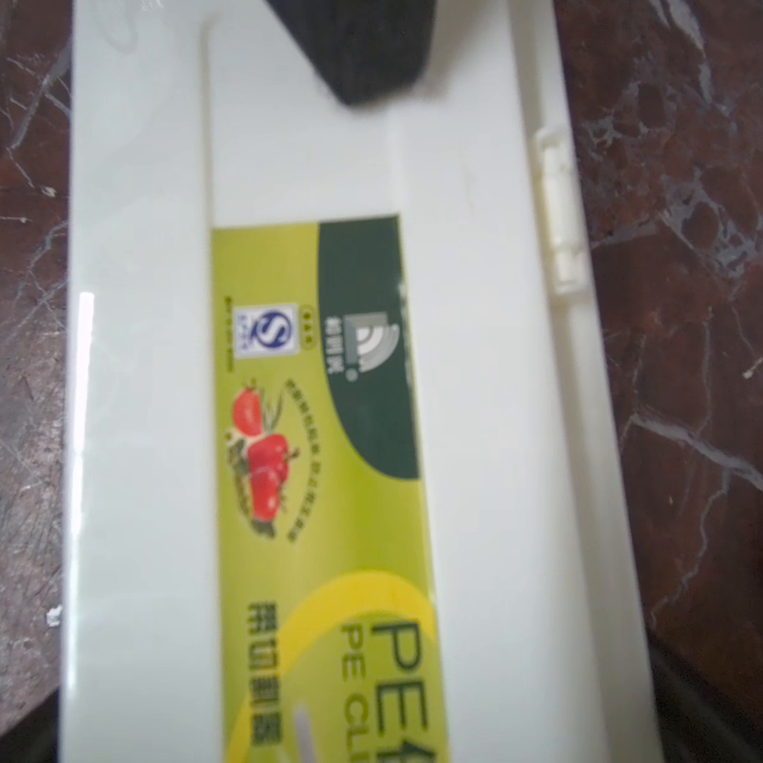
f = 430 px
### Measure how far the yellow-green label at pixel x=331, y=639 is from the gripper's fingertips. Tell me briefly.
Around 1.4 inches to the yellow-green label at pixel x=331, y=639.

